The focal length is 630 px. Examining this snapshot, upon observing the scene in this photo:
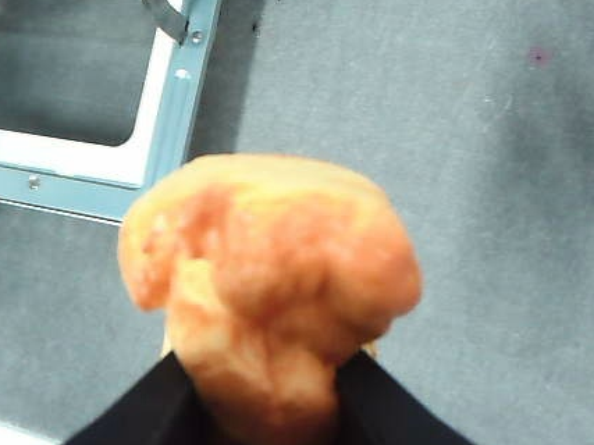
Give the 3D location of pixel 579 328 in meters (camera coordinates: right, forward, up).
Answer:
(0.132, 0.307, -0.050)

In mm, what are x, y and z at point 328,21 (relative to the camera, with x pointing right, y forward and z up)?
(18, 354, 115)

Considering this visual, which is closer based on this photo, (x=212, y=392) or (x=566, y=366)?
(x=212, y=392)

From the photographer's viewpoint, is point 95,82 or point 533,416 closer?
point 533,416

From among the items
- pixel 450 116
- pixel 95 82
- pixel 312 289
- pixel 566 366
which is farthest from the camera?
pixel 95 82

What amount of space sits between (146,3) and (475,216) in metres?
0.20

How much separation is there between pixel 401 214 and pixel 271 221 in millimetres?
251

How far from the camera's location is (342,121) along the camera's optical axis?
346 millimetres

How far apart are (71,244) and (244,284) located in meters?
0.32

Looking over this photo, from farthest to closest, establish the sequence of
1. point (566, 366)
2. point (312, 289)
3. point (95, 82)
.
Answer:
point (95, 82) → point (566, 366) → point (312, 289)

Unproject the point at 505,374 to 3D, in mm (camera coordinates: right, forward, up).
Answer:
(100, 312, -73)

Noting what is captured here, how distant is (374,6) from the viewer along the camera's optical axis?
349 mm

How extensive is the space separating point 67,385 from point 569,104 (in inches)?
12.35

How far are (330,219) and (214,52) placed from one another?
0.989ft

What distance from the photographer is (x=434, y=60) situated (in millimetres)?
338

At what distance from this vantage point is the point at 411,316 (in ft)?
1.07

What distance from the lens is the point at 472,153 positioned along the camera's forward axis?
0.33m

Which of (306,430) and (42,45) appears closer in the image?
(306,430)

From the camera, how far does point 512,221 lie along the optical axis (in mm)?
319

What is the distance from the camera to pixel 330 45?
0.35m

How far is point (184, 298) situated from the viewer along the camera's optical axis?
0.09 m

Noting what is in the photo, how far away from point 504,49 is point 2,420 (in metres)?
0.35

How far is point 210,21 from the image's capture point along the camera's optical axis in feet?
1.07
